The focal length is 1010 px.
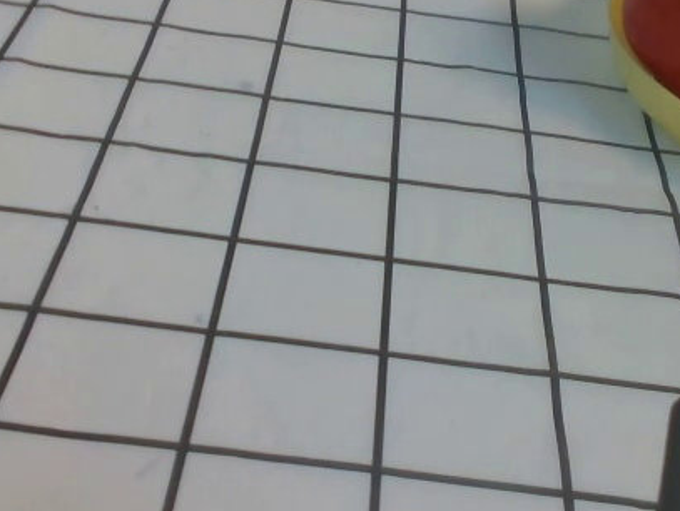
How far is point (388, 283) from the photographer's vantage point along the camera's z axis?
12.02 inches

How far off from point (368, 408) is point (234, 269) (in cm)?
6.4

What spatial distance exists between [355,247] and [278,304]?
0.118 feet

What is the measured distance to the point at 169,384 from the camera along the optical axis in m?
0.266

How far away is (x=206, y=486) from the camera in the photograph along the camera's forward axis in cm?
24.4

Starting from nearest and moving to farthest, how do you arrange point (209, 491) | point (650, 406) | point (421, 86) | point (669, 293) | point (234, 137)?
point (209, 491) → point (650, 406) → point (669, 293) → point (234, 137) → point (421, 86)

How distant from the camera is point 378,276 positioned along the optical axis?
12.07 inches

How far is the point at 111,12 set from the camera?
1.331 ft

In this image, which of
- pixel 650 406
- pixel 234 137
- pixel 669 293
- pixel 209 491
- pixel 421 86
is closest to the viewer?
pixel 209 491

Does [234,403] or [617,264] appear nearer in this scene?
[234,403]

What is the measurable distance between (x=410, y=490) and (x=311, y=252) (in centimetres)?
9.0

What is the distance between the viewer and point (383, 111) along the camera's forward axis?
374 millimetres

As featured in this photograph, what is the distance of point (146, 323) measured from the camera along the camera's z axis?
0.282 m

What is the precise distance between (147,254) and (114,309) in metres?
0.025

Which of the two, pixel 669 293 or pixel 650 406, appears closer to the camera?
pixel 650 406

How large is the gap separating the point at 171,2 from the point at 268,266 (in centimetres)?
16.2

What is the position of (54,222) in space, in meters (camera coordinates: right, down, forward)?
(-0.086, -0.010, 0.309)

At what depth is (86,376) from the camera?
266mm

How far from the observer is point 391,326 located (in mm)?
291

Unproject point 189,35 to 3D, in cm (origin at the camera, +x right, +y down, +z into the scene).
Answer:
(-5.9, -8.6, 39.9)

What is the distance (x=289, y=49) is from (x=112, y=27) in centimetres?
6.8

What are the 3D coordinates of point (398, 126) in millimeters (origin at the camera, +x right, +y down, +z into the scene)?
(21, -47, 368)

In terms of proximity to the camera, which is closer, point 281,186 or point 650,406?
point 650,406
